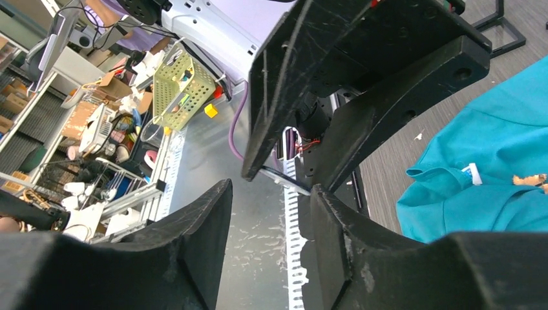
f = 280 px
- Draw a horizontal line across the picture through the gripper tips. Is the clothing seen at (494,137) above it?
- Yes.
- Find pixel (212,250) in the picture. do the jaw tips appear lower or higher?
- In the picture, the jaw tips appear higher than pixel (212,250).
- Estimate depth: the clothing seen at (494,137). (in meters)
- The depth is 0.365 m.
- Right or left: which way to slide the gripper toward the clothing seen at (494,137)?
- Confirmed: right.
